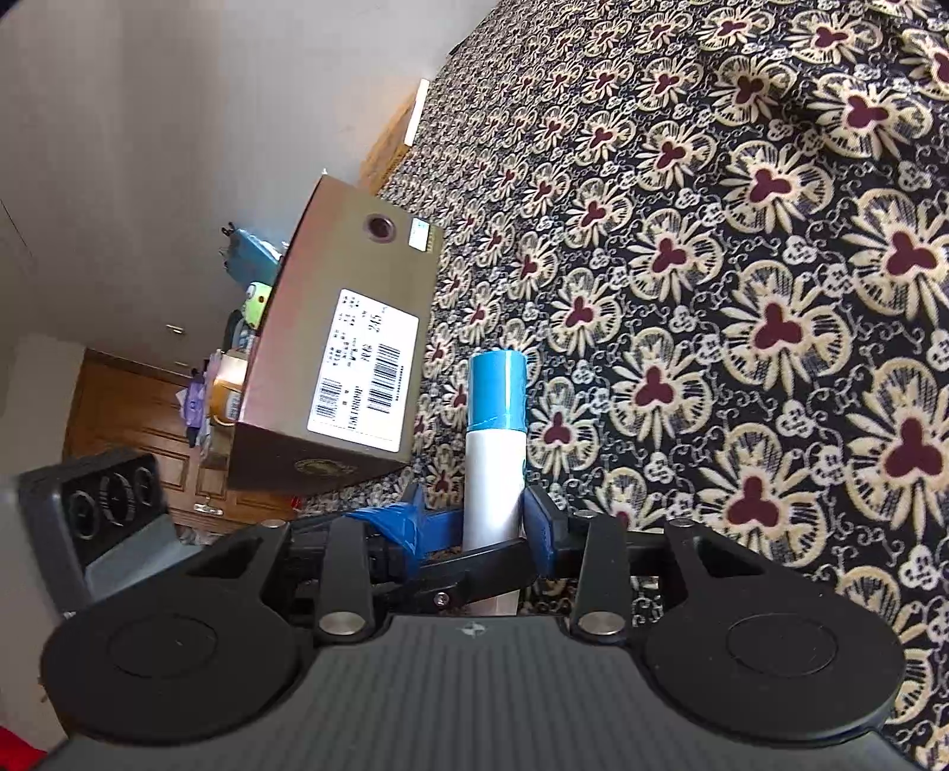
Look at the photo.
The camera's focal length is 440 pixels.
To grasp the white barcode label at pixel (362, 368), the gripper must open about 59 millimetres.
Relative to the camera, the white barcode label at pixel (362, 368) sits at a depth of 273 millimetres.
